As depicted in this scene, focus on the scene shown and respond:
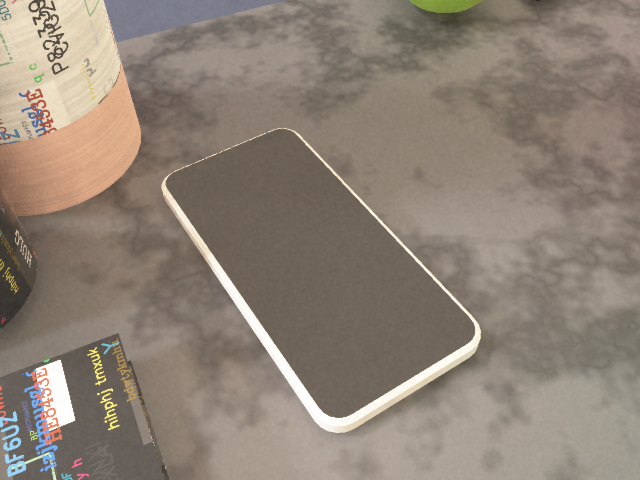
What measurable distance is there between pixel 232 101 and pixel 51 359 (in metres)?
0.167

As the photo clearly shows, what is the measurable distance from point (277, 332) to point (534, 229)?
4.62 inches

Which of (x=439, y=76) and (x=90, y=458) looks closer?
(x=90, y=458)

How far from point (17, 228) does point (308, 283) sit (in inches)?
4.32

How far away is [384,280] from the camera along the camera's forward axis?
25.4 centimetres

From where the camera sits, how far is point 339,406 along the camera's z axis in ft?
0.724

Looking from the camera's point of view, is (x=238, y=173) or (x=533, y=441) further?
(x=238, y=173)

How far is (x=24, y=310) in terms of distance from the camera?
0.259 meters

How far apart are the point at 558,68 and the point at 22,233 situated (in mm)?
270

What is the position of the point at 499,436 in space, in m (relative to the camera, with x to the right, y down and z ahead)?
(0.059, 0.064, 0.221)

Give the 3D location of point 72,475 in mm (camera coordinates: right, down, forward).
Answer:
(-72, 69, 197)

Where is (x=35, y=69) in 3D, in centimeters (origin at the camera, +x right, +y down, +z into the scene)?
(-10.4, -6.2, 24.6)

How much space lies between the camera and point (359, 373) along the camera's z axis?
0.228m

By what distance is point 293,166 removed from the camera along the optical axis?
29.6cm

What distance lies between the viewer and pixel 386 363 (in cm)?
23.1

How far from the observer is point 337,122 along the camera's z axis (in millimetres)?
328

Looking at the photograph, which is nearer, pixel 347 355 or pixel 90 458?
pixel 90 458

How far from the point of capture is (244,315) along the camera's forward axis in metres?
0.251

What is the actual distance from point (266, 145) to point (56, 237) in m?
0.098

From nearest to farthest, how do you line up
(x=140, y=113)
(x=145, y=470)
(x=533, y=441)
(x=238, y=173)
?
(x=145, y=470) → (x=533, y=441) → (x=238, y=173) → (x=140, y=113)

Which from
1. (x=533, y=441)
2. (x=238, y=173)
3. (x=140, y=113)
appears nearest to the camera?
(x=533, y=441)

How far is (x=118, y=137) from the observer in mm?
296

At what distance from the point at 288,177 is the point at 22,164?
10.8 centimetres
